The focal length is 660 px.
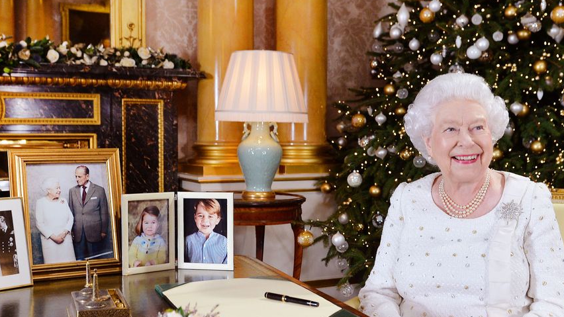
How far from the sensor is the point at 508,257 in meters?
1.79

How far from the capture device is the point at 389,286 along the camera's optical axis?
76.6 inches

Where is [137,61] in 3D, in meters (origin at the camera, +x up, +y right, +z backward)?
(0.58, -0.86, -3.85)

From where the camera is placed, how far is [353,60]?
4877 millimetres

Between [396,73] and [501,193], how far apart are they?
2160mm

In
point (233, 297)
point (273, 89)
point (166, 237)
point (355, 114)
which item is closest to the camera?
point (233, 297)

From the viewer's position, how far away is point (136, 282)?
165 cm

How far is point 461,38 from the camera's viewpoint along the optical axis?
11.7 feet

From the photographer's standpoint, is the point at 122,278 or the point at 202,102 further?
the point at 202,102

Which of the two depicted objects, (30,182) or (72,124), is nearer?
(30,182)

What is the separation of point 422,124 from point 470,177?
0.22m

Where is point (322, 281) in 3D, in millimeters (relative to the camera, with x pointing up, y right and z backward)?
(-849, 275, -4580)

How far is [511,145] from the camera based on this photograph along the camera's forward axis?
3399 mm

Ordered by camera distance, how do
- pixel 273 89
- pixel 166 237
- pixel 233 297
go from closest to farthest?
pixel 233 297 < pixel 166 237 < pixel 273 89

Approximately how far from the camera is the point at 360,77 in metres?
4.90

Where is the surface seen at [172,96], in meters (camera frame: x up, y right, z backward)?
(0.39, -0.68, -4.05)

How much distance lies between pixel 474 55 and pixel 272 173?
1264mm

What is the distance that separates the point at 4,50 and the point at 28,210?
2.17 meters

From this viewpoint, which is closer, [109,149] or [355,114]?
[109,149]

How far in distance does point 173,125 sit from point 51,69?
816 mm

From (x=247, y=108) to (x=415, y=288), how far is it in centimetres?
178

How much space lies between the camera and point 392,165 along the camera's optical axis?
3.82 meters

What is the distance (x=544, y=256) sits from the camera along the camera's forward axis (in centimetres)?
179
